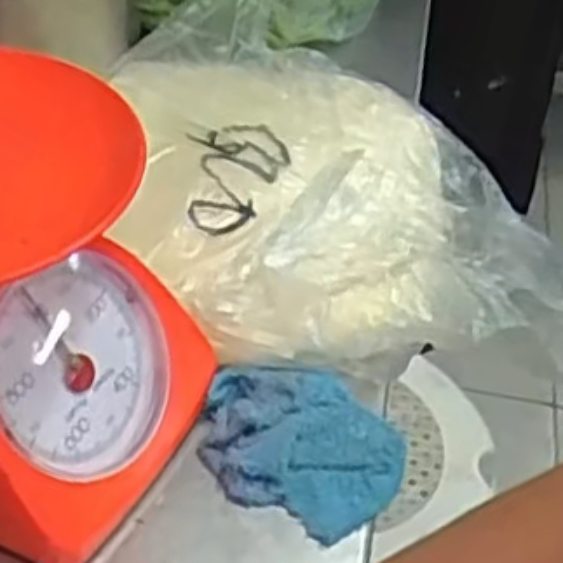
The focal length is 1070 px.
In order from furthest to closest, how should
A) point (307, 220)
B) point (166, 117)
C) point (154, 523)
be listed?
point (166, 117) → point (307, 220) → point (154, 523)

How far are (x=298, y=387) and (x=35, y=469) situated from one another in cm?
13.6

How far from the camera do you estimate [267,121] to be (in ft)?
2.205

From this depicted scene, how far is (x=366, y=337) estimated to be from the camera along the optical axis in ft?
1.789

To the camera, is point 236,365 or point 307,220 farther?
point 307,220

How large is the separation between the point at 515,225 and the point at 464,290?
5.02 inches

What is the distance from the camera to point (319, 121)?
26.79 inches

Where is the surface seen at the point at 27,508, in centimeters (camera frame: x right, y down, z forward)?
(-10.9, 9.7, 46.1)

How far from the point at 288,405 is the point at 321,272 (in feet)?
0.262

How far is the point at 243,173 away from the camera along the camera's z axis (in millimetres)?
637

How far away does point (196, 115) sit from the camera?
2.217ft

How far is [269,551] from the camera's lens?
503 millimetres

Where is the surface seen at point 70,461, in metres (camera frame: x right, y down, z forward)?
(-0.096, 0.082, 0.489)

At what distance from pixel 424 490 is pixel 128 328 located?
54.5 cm

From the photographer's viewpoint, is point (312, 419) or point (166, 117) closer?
point (312, 419)

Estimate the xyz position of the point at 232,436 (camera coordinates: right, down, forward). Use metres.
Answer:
(-0.024, 0.075, 0.523)

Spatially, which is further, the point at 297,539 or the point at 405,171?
the point at 405,171

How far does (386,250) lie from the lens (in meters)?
0.595

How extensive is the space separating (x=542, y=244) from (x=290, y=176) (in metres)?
0.160

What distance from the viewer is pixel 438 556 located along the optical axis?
1.237 feet

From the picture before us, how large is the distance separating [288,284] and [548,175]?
1.691 metres

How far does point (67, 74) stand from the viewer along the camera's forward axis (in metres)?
0.499

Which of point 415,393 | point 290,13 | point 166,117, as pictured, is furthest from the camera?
point 415,393
